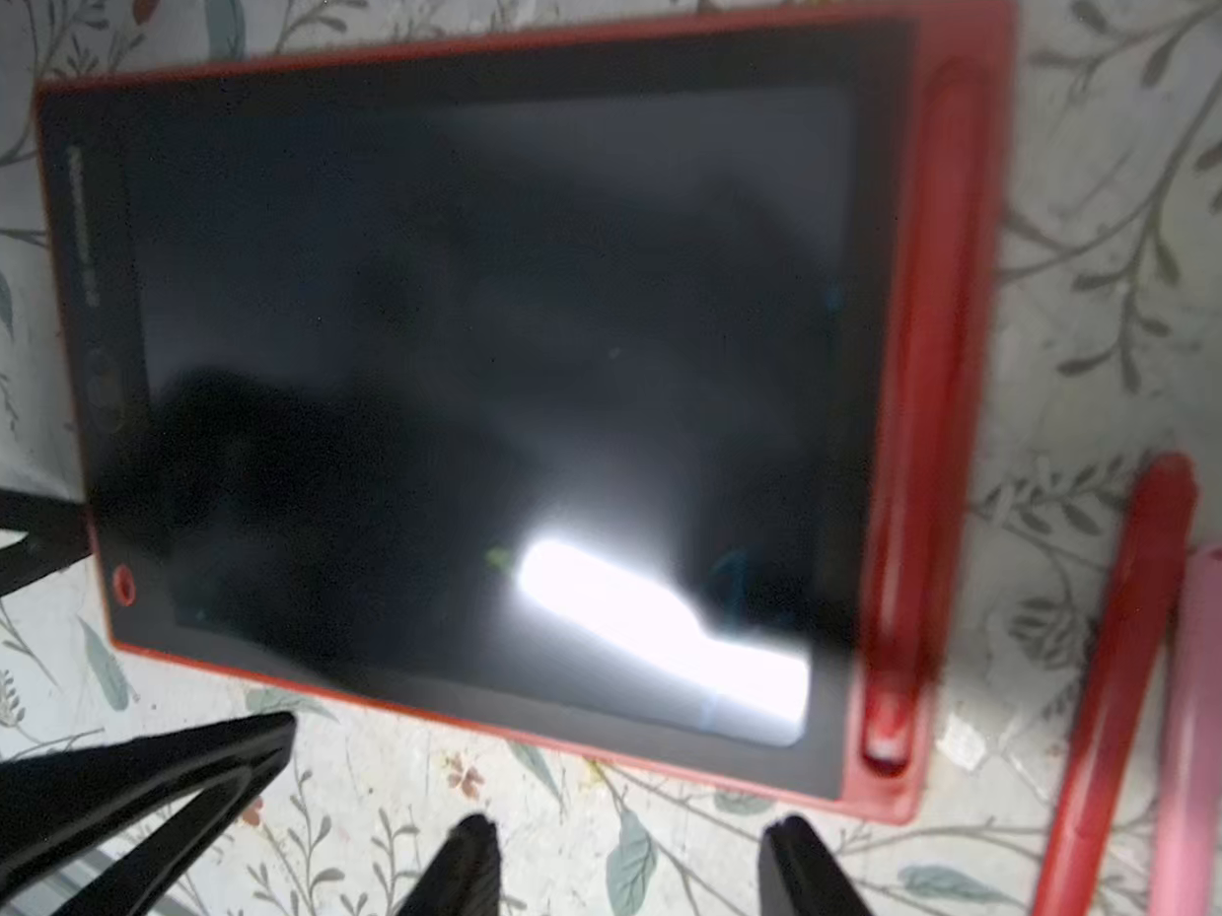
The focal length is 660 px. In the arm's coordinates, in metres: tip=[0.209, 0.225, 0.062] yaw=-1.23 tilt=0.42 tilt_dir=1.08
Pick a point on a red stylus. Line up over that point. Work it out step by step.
Red stylus: at (1145, 576)
Spot straight below the gripper: (708, 700)
Offset right in the picture ≈ 0.076 m
Offset up in the picture ≈ 0.031 m
Picture right, in the arm's axes = (cos(yaw), sin(yaw)) = (cos(-1.23), sin(-1.23)) = (0.334, -0.942)
Picture up, in the arm's axes = (-sin(yaw), cos(yaw)) = (0.942, 0.334)
Move = offset right * picture right + offset up * picture up = 0.076 * (0.334, -0.942) + 0.031 * (0.942, 0.334) = (0.055, -0.061) m
Goal = tip + move = (0.209, 0.225) + (0.055, -0.061) = (0.264, 0.164) m
Distance to move = sqrt(0.055^2 + (-0.061)^2) = 0.082 m
Lined up before moving (within 0.02 m)? 0.082 >= 0.02, so no
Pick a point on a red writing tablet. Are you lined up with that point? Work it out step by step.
Red writing tablet: at (527, 321)
Spot straight below the gripper: (708, 700)
Offset right in the picture ≈ -0.038 m
Offset up in the picture ≈ 0.072 m
Picture right, in the arm's axes = (cos(yaw), sin(yaw)) = (cos(-1.23), sin(-1.23)) = (0.334, -0.942)
Picture up, in the arm's axes = (-sin(yaw), cos(yaw)) = (0.942, 0.334)
Move = offset right * picture right + offset up * picture up = -0.038 * (0.334, -0.942) + 0.072 * (0.942, 0.334) = (0.055, 0.060) m
Goal = tip + move = (0.209, 0.225) + (0.055, 0.060) = (0.264, 0.285) m
Distance to move = sqrt(0.055^2 + 0.060^2) = 0.081 m
Lined up (within 0.02 m)? 0.081 >= 0.02, so no
